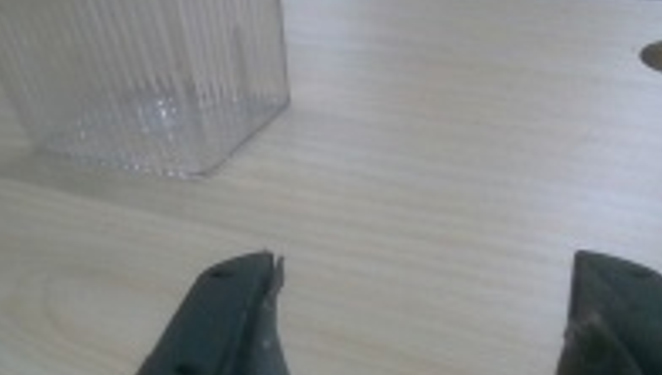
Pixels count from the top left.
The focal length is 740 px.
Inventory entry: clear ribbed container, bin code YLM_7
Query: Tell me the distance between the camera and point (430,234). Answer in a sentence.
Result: The image puts point (430,234) at a depth of 10.3 inches.
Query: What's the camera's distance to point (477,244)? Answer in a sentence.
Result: From the viewpoint of this photo, point (477,244) is 10.0 inches away.
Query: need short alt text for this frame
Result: Gripper open near a clear ribbed container
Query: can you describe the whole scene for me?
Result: A clear ribbed plastic container stands on a pale wood-grain surface at the upper left. Two dark gripper fingers reach in from the bottom, spread apart with nothing between them. Part of a dark brownish round spot shows at the right edge, and the image is a bit blurry.
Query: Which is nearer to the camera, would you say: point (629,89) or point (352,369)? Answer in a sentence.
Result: Looking at point (629,89) and point (352,369), the camera sits closer to point (352,369).
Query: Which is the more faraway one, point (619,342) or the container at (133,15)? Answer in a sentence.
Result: Comparing the container at (133,15) and point (619,342), the more distant object is the container at (133,15).
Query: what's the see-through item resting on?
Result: A light wood-grain surface
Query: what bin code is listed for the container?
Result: YLM_7
